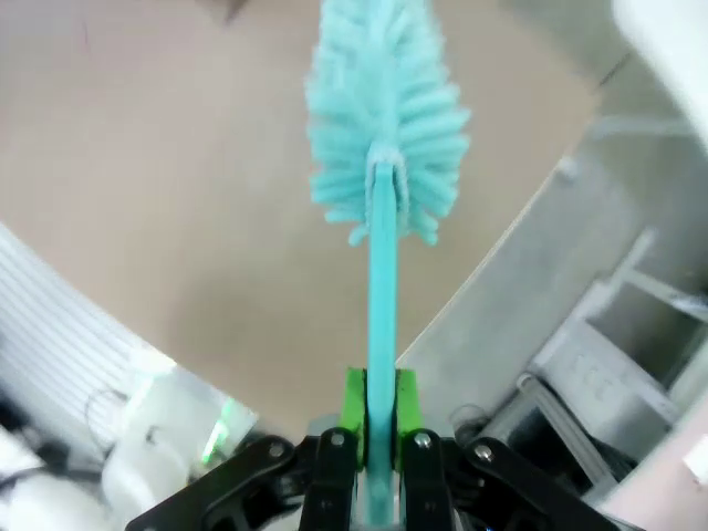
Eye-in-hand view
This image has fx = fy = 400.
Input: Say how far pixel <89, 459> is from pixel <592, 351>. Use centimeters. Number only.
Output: 157.7
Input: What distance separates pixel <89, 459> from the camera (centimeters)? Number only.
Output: 69.3
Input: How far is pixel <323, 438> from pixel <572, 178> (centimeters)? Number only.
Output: 151.0
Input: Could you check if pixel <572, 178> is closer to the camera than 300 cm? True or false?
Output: True.
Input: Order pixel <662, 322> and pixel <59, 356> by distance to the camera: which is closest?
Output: pixel <59, 356>
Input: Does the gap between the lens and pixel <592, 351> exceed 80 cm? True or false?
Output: True.
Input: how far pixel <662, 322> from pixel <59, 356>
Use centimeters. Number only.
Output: 218.7
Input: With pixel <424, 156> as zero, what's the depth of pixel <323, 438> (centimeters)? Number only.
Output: -4.5
